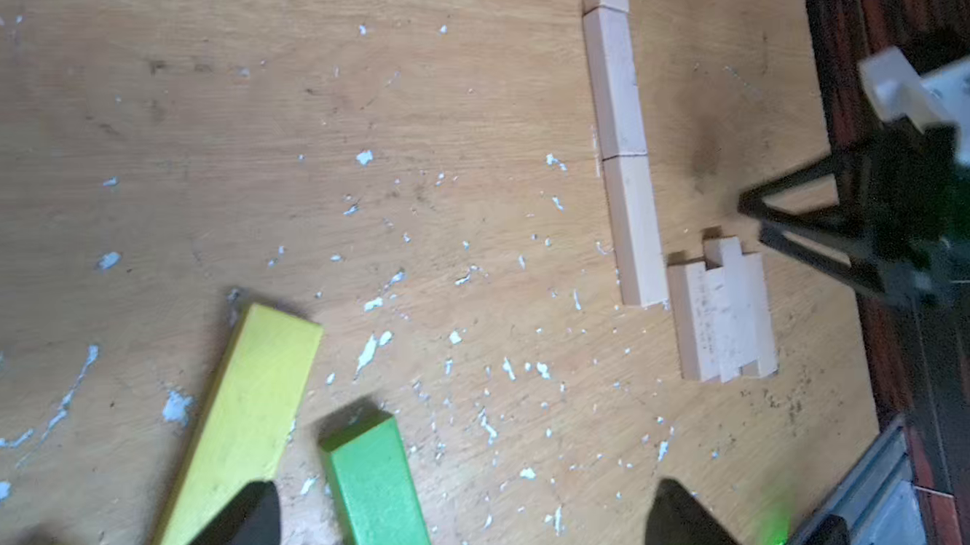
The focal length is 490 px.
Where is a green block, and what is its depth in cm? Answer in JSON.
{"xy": [365, 454], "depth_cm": 19.5}
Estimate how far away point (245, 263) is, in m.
0.190
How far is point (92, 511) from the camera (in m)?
0.157
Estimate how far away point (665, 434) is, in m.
0.326
